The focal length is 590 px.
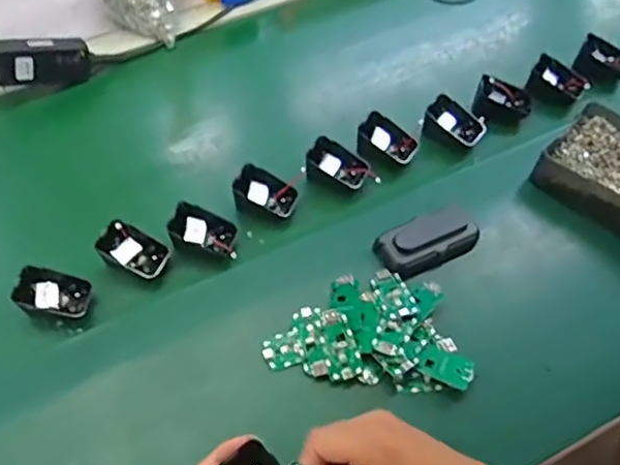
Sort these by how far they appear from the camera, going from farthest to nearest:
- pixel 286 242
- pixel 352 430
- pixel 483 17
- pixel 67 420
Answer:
pixel 483 17 > pixel 286 242 > pixel 67 420 > pixel 352 430

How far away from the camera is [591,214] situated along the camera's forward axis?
65.7 cm

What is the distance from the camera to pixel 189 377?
1.749ft

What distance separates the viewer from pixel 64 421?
19.77 inches

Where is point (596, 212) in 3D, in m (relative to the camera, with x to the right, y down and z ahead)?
(0.304, -0.021, 0.652)

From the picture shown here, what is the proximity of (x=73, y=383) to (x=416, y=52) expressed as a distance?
0.61 metres

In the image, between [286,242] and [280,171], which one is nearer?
[286,242]

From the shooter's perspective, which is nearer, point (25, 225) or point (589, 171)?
point (589, 171)

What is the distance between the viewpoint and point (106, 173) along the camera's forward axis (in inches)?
39.28

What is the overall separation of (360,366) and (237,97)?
574 millimetres

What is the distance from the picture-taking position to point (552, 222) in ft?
2.22

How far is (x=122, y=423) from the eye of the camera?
1.690 ft

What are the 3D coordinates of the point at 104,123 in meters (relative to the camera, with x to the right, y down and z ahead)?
(-0.343, -0.181, 0.971)

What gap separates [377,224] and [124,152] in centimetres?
52.9

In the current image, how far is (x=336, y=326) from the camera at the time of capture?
554mm

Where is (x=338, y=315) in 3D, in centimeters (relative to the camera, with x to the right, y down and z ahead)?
(2.6, 7.9, 55.8)

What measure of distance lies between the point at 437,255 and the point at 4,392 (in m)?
0.49

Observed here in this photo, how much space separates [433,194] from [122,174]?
1.872 feet

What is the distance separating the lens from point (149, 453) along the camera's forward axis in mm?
515

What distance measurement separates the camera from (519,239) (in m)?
0.66

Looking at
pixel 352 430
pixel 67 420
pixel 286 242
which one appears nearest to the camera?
pixel 352 430

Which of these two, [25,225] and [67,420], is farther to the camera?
[25,225]

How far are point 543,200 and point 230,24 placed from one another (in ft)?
1.76
